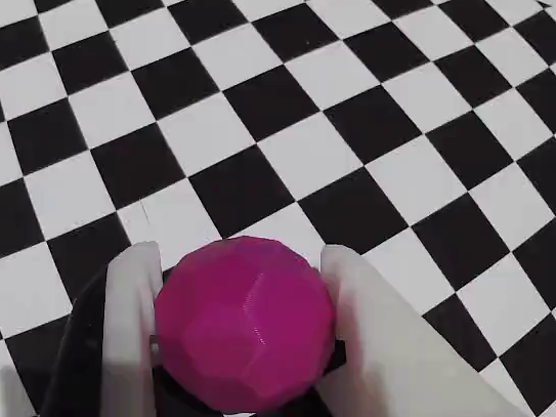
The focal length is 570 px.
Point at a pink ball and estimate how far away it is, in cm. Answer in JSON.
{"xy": [246, 323], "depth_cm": 9.0}
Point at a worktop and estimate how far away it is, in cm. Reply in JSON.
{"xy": [240, 109], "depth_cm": 15.1}
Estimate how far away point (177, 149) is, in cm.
14.5
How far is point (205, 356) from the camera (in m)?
0.090
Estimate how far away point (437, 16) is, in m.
0.172
